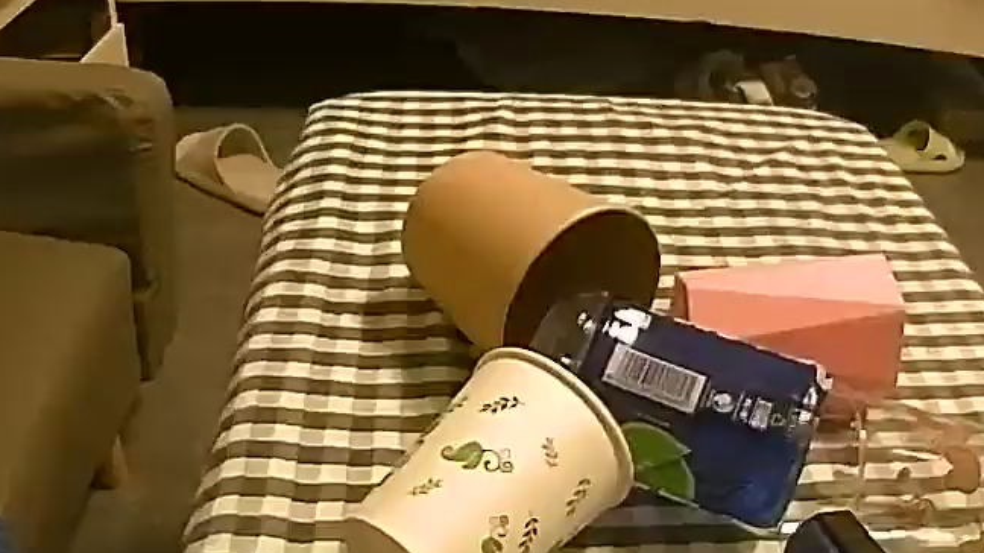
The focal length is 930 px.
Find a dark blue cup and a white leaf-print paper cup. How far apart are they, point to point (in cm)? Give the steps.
Dark blue cup: pixel (699, 412), depth ≈ 30.6 cm
White leaf-print paper cup: pixel (494, 496), depth ≈ 28.2 cm
Difference across the image ≈ 7.7 cm
Depth difference = 30.6 - 28.2 = 2.4 cm
Total distance = √(difference across the image² + depth difference²) = √(7.7² + 2.4²) = 8.1 cm
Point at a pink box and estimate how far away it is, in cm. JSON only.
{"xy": [790, 313], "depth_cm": 35.8}
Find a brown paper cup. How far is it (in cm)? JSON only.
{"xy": [524, 252], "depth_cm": 35.3}
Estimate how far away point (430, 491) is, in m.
0.283
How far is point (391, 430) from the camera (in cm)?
37.8
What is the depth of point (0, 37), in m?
1.243
